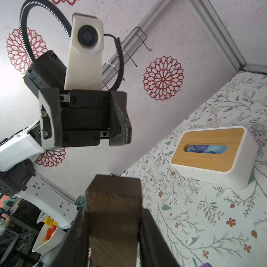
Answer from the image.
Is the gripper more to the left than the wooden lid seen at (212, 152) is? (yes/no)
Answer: Yes
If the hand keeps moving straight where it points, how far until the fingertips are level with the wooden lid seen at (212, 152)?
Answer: 25.4 cm
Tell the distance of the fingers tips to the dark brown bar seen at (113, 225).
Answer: 1.4 cm
